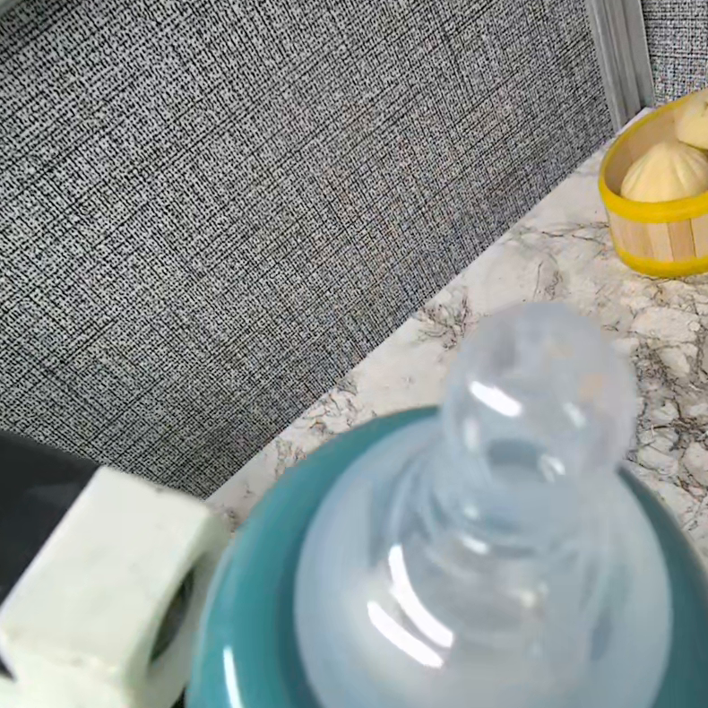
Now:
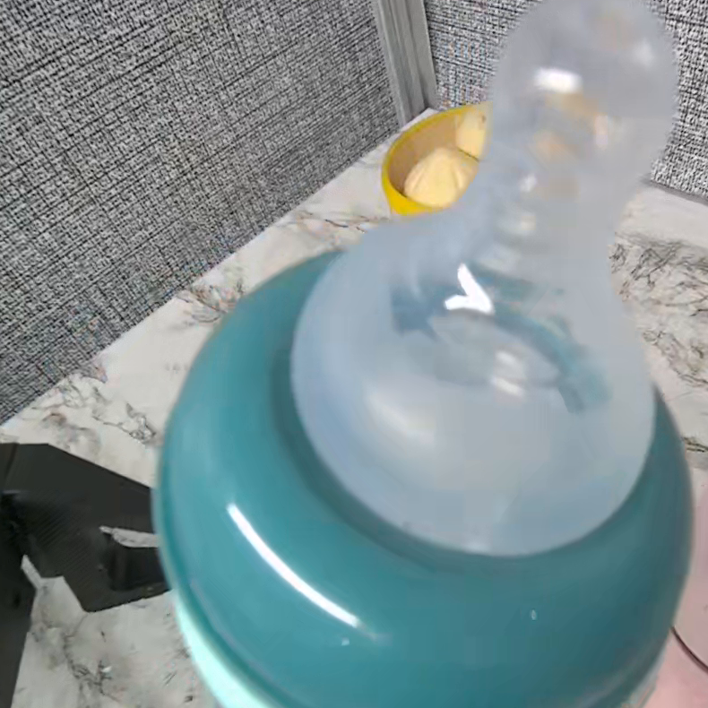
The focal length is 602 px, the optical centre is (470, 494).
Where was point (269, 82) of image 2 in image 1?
[492, 113]
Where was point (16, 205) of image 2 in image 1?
[294, 252]
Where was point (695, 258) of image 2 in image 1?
out of view
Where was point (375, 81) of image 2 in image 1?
[591, 91]
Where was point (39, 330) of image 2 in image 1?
[308, 354]
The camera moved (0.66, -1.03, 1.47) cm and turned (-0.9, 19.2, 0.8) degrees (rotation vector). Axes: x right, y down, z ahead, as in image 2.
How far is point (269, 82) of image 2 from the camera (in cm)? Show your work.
Same point in image 1: (492, 113)
Lens distortion: small, but non-square pixels can throw off triangulation
Depth by eye ≈ 64.3 cm
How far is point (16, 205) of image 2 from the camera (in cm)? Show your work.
Same point in image 1: (294, 252)
Lens distortion: small, but non-square pixels can throw off triangulation
Depth by eye ≈ 53.2 cm
